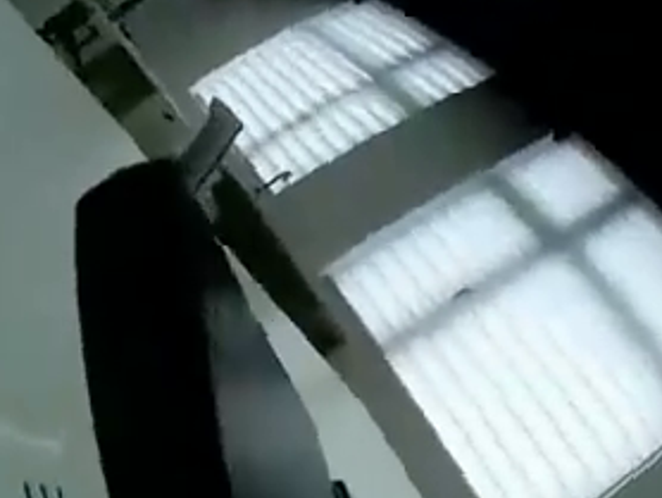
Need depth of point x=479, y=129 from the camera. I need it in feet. The camera is 9.8 ft from point x=479, y=129.
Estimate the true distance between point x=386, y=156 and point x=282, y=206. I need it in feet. ~2.3 ft
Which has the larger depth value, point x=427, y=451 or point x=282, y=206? Point x=282, y=206 lies farther out.
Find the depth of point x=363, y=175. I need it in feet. That's 10.0 ft.
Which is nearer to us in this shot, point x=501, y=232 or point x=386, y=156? Point x=501, y=232 is closest.
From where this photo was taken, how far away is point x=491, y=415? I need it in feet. 6.8 ft.
